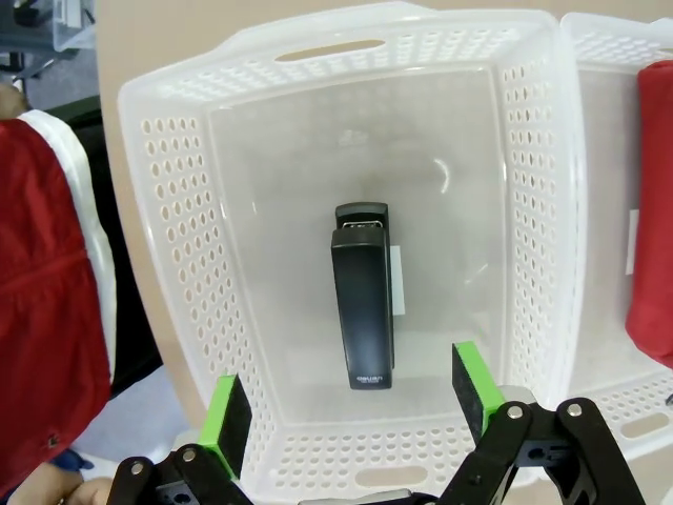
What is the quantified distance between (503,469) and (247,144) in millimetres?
221

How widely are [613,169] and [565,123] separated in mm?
109

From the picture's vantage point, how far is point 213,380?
0.725 ft

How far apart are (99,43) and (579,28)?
31.1 cm

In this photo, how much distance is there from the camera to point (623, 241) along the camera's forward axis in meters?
0.222

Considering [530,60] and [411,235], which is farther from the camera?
[411,235]

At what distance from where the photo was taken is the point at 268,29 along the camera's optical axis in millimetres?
141

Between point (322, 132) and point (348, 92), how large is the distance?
29 millimetres

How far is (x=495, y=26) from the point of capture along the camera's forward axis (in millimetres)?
137

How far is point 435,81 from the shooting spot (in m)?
0.206

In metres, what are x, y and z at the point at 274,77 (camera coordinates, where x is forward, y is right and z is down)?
(0.195, -0.035, -0.100)

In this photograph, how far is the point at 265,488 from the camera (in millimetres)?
245

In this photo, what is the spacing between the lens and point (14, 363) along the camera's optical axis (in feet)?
0.685

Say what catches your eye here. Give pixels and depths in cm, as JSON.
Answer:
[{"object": "black stapler", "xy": [364, 305], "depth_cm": 20.5}]

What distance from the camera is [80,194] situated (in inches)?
11.03

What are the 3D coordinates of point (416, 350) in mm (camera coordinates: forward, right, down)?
(268, 57, 67)

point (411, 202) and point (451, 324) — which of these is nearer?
point (411, 202)

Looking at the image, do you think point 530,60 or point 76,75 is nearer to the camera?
point 530,60
